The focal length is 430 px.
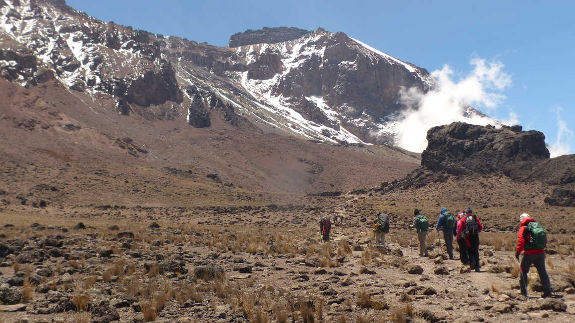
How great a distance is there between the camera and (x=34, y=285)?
10977mm

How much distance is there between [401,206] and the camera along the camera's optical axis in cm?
4428

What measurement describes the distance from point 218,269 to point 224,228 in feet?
62.9

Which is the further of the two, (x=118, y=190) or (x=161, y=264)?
(x=118, y=190)

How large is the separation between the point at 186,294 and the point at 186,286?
915mm

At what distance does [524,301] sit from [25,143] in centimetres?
8192

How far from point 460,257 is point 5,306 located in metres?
12.5

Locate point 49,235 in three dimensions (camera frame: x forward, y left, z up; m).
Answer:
(21.23, 11.82, -3.68)

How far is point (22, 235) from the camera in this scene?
22.4m

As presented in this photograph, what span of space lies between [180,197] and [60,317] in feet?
165

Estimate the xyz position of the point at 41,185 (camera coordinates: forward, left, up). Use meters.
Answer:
(54.19, 31.17, -3.04)

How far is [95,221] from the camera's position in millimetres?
36469

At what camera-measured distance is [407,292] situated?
9.70 metres

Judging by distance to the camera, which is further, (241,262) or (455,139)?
(455,139)

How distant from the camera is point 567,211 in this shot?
3712cm

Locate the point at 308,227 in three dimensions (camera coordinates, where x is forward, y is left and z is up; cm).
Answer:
(3216, -158, -494)

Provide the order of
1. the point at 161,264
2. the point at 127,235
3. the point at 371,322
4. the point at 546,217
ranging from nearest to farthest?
the point at 371,322, the point at 161,264, the point at 127,235, the point at 546,217

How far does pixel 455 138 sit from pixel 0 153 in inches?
2709

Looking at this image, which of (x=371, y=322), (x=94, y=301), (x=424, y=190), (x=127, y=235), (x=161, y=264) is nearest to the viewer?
(x=371, y=322)

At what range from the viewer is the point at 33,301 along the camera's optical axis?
9.52m

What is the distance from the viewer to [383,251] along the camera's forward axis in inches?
652

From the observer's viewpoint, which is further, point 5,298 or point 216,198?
point 216,198

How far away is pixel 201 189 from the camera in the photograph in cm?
6369
